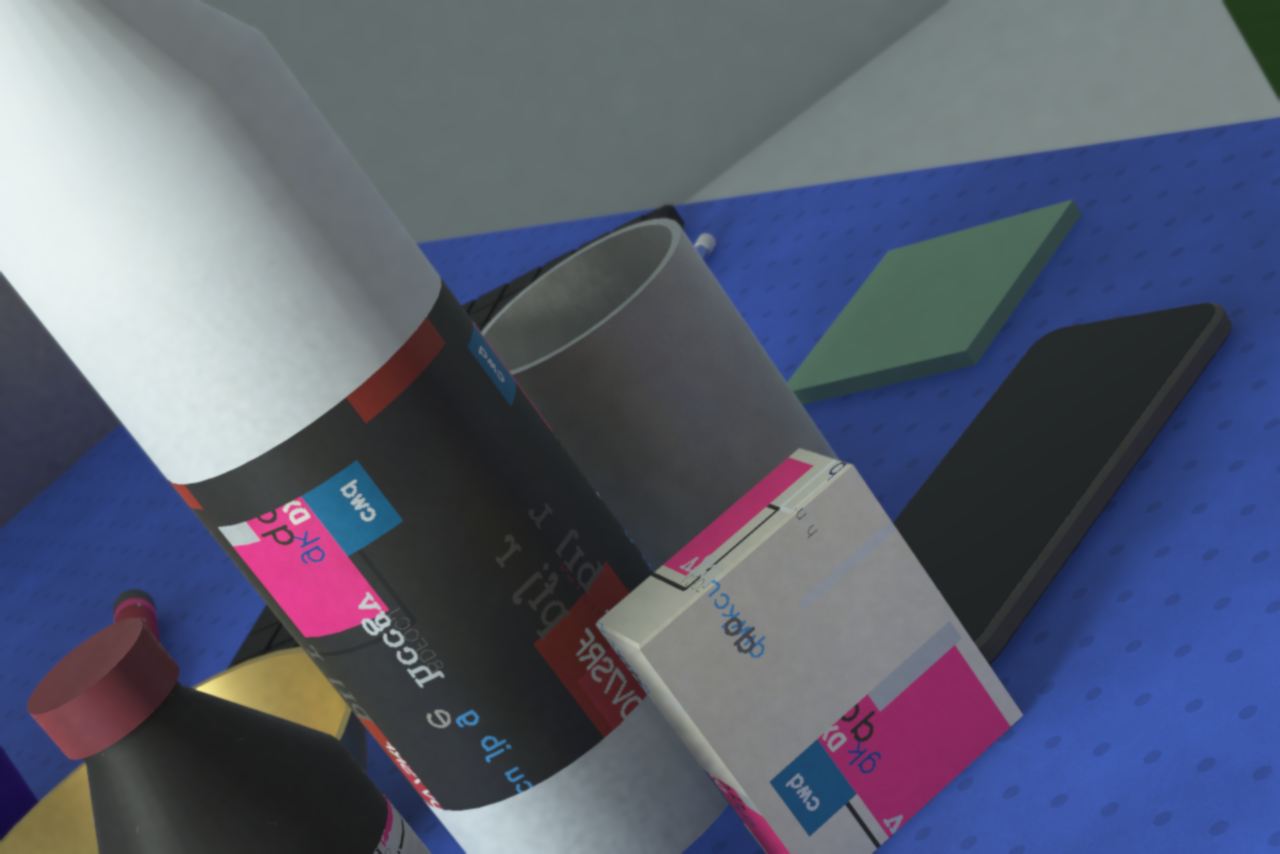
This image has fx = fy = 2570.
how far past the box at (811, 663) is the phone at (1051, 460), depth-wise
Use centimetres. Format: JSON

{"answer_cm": 11.0}

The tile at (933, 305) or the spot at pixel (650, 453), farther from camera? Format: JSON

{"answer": "tile at (933, 305)"}

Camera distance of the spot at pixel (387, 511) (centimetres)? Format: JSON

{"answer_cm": 63.9}

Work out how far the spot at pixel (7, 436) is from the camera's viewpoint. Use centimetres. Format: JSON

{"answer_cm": 139.2}

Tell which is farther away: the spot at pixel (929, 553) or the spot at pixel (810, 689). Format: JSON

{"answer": "spot at pixel (929, 553)"}

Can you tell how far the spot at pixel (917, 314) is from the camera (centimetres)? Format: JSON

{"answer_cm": 87.2}

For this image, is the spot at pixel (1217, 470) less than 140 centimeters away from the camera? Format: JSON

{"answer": true}

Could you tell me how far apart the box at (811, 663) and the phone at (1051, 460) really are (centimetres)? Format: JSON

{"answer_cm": 14.1}

